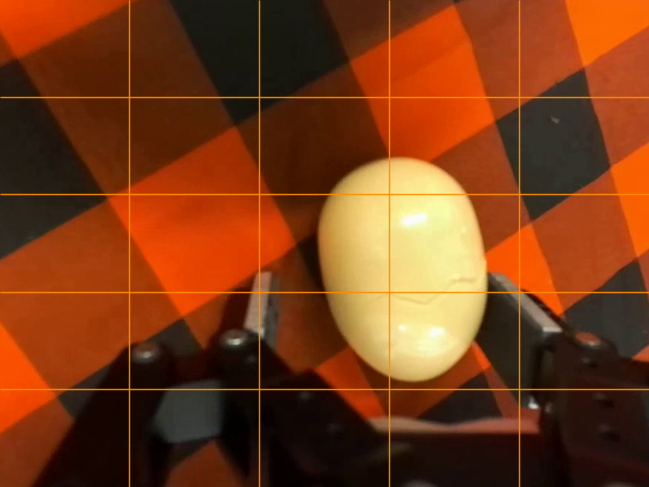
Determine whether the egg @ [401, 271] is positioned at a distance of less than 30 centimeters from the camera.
yes
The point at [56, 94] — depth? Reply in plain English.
Estimated at 13.1 centimeters.
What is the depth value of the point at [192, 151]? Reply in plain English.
Roughly 14.8 centimeters from the viewpoint.
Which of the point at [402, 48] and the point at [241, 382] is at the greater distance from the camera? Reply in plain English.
Farther: the point at [402, 48]
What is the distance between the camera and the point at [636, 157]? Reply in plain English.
Somewhere near 21.6 centimeters.
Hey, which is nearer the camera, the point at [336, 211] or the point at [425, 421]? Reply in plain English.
The point at [336, 211] is closest.
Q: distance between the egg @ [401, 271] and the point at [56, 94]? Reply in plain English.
About 9.8 centimeters.
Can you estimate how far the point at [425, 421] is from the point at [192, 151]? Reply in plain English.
Looks like 12.5 centimeters.
